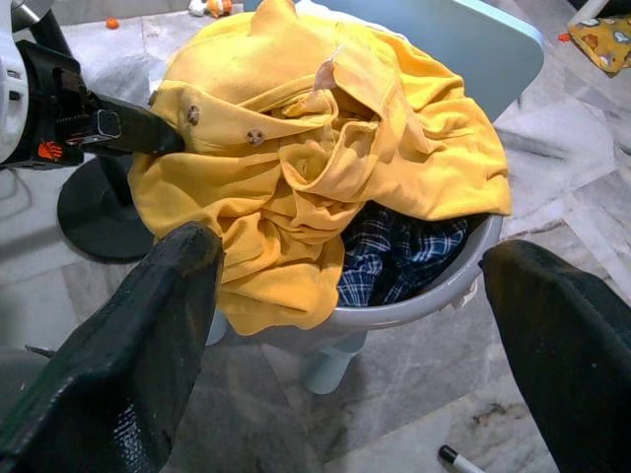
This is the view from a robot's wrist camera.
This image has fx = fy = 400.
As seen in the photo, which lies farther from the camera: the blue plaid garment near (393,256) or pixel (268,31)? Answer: blue plaid garment near (393,256)
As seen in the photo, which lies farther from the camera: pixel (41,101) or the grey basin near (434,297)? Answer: grey basin near (434,297)
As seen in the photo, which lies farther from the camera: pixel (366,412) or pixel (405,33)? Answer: pixel (366,412)
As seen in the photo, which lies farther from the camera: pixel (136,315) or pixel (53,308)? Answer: pixel (53,308)
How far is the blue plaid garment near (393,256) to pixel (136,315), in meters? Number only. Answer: 0.315
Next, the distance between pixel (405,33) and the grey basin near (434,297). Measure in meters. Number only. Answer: 0.315
